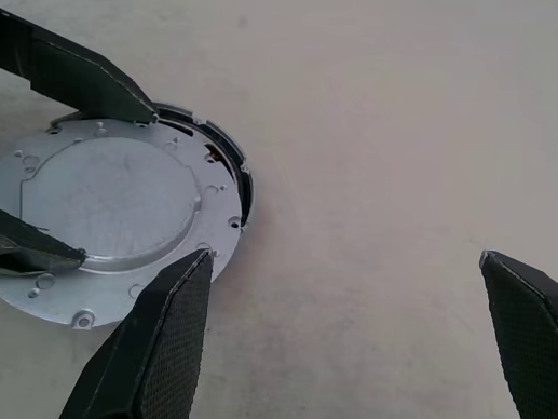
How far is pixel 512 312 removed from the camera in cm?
8.6

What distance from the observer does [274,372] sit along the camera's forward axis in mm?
167

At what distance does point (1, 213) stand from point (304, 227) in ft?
0.402

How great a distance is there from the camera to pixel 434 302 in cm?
19.5

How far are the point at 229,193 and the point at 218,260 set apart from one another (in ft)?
0.119

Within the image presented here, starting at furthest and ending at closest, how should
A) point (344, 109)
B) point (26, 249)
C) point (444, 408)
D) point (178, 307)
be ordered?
point (344, 109) → point (444, 408) → point (26, 249) → point (178, 307)

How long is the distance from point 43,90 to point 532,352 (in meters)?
0.183

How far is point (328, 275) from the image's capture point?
0.636 feet

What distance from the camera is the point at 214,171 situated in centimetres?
18.8

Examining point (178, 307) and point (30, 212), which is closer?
point (178, 307)

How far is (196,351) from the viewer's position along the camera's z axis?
94 mm

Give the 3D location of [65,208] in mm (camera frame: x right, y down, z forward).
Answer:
(-76, 0, 155)

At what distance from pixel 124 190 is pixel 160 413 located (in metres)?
0.110

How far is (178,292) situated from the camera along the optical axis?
0.268ft

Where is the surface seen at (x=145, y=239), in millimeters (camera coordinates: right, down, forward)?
(-48, 11, 156)

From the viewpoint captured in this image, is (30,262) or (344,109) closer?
(30,262)

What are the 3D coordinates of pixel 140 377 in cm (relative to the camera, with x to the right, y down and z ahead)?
(-2.1, 2.6, 6.6)

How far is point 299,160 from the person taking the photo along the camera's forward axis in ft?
0.766

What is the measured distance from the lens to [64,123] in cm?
17.8

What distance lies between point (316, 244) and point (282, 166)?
0.161 feet

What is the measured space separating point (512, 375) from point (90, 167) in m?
0.153

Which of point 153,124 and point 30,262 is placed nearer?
point 30,262

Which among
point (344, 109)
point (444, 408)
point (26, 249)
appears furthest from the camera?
point (344, 109)
